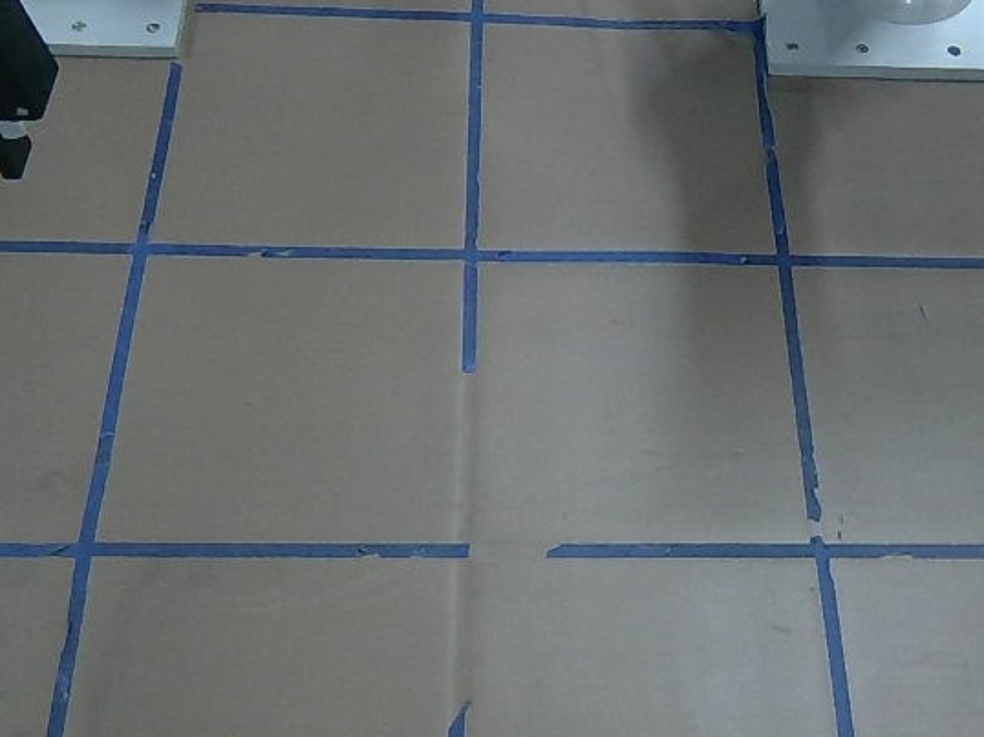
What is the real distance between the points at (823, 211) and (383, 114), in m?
0.36
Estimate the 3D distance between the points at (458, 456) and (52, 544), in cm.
27.3
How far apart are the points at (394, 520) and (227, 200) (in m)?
0.30
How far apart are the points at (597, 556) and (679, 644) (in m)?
0.08
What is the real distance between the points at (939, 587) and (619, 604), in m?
0.22
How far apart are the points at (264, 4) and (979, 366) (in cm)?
66.0
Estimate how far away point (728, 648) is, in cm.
82.8
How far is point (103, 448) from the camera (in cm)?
87.9
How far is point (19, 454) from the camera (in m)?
0.87
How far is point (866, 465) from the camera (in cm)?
90.1
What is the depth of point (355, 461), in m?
0.88
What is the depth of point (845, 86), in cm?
107.9
